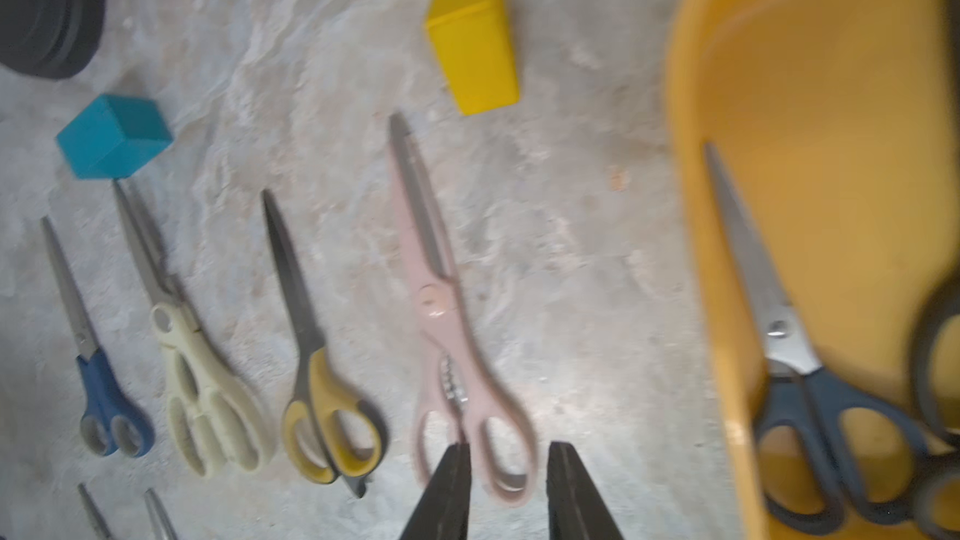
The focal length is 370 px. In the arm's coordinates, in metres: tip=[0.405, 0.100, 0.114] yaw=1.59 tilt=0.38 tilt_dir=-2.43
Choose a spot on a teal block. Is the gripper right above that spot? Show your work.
Teal block: at (118, 133)
Spot straight below the gripper: (562, 312)
Error right in the picture ~ -0.252 m
Error up in the picture ~ 0.086 m
Picture right, in the arm's axes = (cos(yaw), sin(yaw)) = (cos(1.59), sin(1.59)) = (-0.019, 1.000)
Picture up, in the arm's axes = (-sin(yaw), cos(yaw)) = (-1.000, -0.019)
Move = error right * picture right + error up * picture up = -0.252 * (-0.019, 1.000) + 0.086 * (-1.000, -0.019) = (-0.081, -0.254) m
Goal = tip + move = (0.405, 0.100) + (-0.081, -0.254) = (0.324, -0.154) m
Distance to move = sqrt((-0.081)**2 + (-0.254)**2) = 0.267 m
Lined up (within 0.02 m)? 0.267 >= 0.02, so no
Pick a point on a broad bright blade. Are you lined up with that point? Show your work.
Broad bright blade: at (784, 338)
Spot straight below the gripper: (562, 312)
Error right in the picture ~ 0.097 m
Error up in the picture ~ 0.003 m
Picture right, in the arm's axes = (cos(yaw), sin(yaw)) = (cos(1.59), sin(1.59)) = (-0.019, 1.000)
Picture up, in the arm's axes = (-sin(yaw), cos(yaw)) = (-1.000, -0.019)
Move = error right * picture right + error up * picture up = 0.097 * (-0.019, 1.000) + 0.003 * (-1.000, -0.019) = (-0.005, 0.097) m
Goal = tip + move = (0.405, 0.100) + (-0.005, 0.097) = (0.400, 0.197) m
Distance to move = sqrt((-0.005)**2 + 0.097**2) = 0.097 m
Lined up (within 0.02 m)? 0.097 >= 0.02, so no
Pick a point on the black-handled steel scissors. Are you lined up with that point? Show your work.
Black-handled steel scissors: at (810, 397)
Spot straight below the gripper: (562, 312)
Error right in the picture ~ 0.109 m
Error up in the picture ~ -0.020 m
Picture right, in the arm's axes = (cos(yaw), sin(yaw)) = (cos(1.59), sin(1.59)) = (-0.019, 1.000)
Picture up, in the arm's axes = (-sin(yaw), cos(yaw)) = (-1.000, -0.019)
Move = error right * picture right + error up * picture up = 0.109 * (-0.019, 1.000) + (-0.020) * (-1.000, -0.019) = (0.018, 0.109) m
Goal = tip + move = (0.405, 0.100) + (0.018, 0.109) = (0.423, 0.209) m
Distance to move = sqrt(0.018**2 + 0.109**2) = 0.110 m
Lined up (within 0.02 m)? 0.110 >= 0.02, so no
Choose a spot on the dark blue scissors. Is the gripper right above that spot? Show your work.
Dark blue scissors: at (115, 427)
Spot straight below the gripper: (562, 312)
Error right in the picture ~ -0.353 m
Error up in the picture ~ -0.123 m
Picture right, in the arm's axes = (cos(yaw), sin(yaw)) = (cos(1.59), sin(1.59)) = (-0.019, 1.000)
Picture up, in the arm's axes = (-sin(yaw), cos(yaw)) = (-1.000, -0.019)
Move = error right * picture right + error up * picture up = -0.353 * (-0.019, 1.000) + (-0.123) * (-1.000, -0.019) = (0.130, -0.351) m
Goal = tip + move = (0.405, 0.100) + (0.130, -0.351) = (0.535, -0.251) m
Distance to move = sqrt(0.130**2 + (-0.351)**2) = 0.374 m
Lined up (within 0.02 m)? 0.374 >= 0.02, so no
